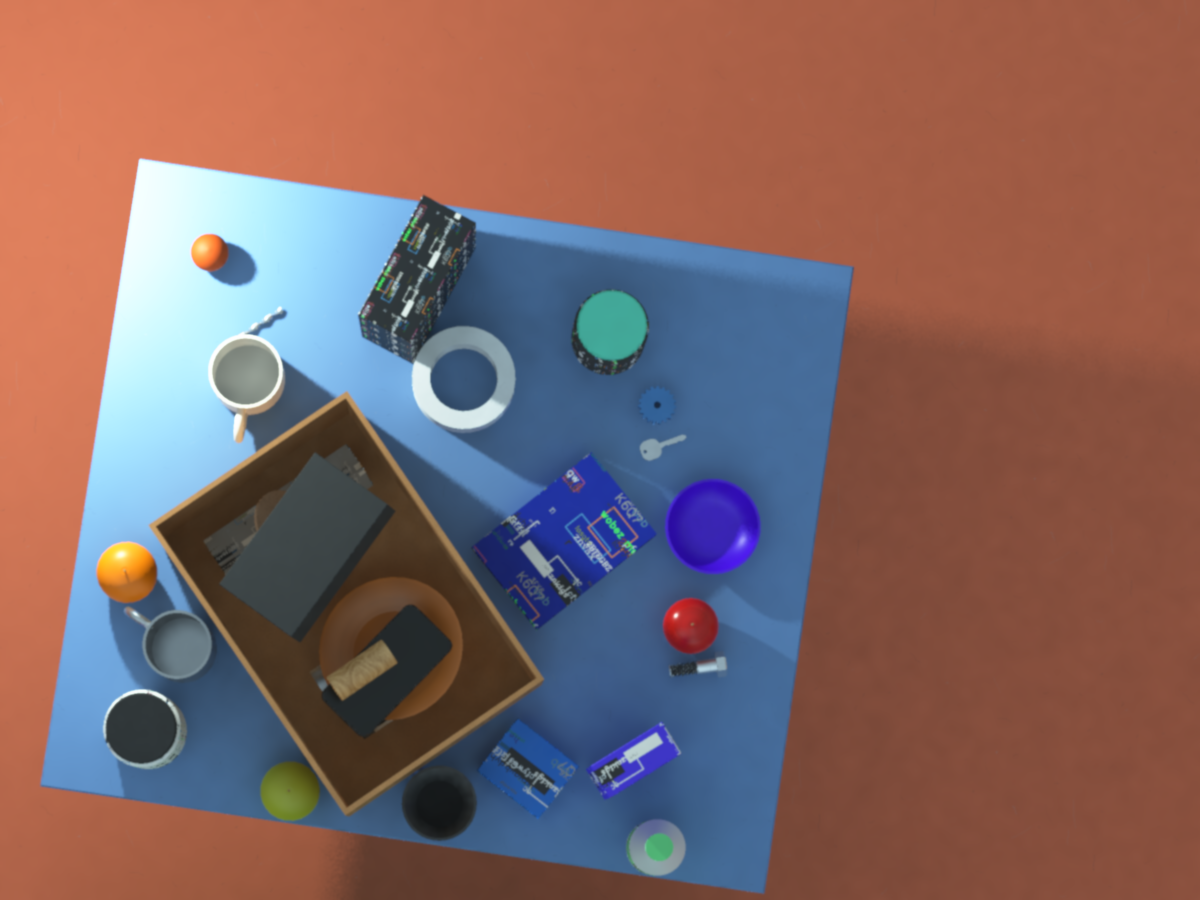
<question>Please give distance of the box seen at (633,761) from the book seen at (564,541). Roughly is fine.</question>
<answer>Approx. 1 foot.</answer>
<question>Exceeds 0.5 feet in width: the book? Answer yes or no.</question>
<answer>No.</answer>
<question>Does the cup seen at (439,803) measure less than 0.4 feet from side to side? Answer yes or no.</question>
<answer>Yes.</answer>
